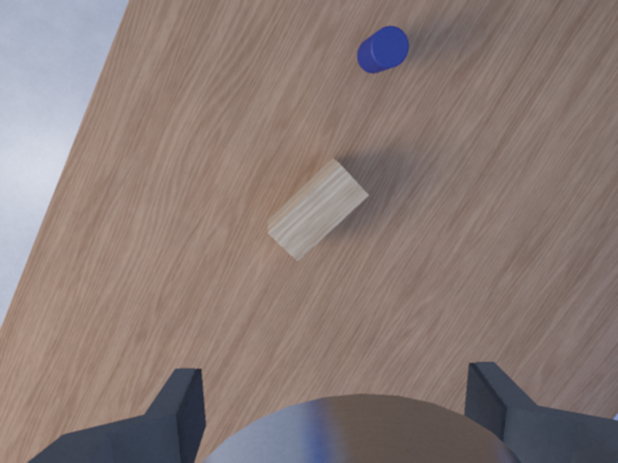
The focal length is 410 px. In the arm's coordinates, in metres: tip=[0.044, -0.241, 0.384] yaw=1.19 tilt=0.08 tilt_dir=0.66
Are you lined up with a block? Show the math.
Block: at (316, 209)
Where the gripper would land: (288, 192)
Gap right in the image ~ 0.025 m
Gap up in the image ~ -0.009 m
Image right, in the arm's axes = (cos(yaw), sin(yaw)) = (cos(1.19), sin(1.19)) = (0.372, 0.928)
Image up, in the arm's axes = (-sin(yaw), cos(yaw)) = (-0.928, 0.372)
Move = gap right * image right + gap up * image up = 0.025 * (0.372, 0.928) + (-0.009) * (-0.928, 0.372) = (0.018, 0.020) m
Goal = tip + move = (0.044, -0.241) + (0.018, 0.020) = (0.062, -0.221) m
Length of the move = sqrt(0.018**2 + 0.020**2) = 0.027 m
Lined up (within 0.02 m)? 0.027 >= 0.02, so no
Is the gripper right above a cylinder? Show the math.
Cylinder: at (383, 50)
Where the gripper would land: (288, 192)
Gap right in the image ~ 0.086 m
Gap up in the image ~ 0.139 m
Image right, in the arm's axes = (cos(yaw), sin(yaw)) = (cos(1.19), sin(1.19)) = (0.372, 0.928)
Image up, in the arm's axes = (-sin(yaw), cos(yaw)) = (-0.928, 0.372)
Move = gap right * image right + gap up * image up = 0.086 * (0.372, 0.928) + 0.139 * (-0.928, 0.372) = (-0.097, 0.132) m
Goal = tip + move = (0.044, -0.241) + (-0.097, 0.132) = (-0.053, -0.109) m
Length of the move = sqrt((-0.097)**2 + 0.132**2) = 0.164 m
Lined up (within 0.02 m)? 0.164 >= 0.02, so no
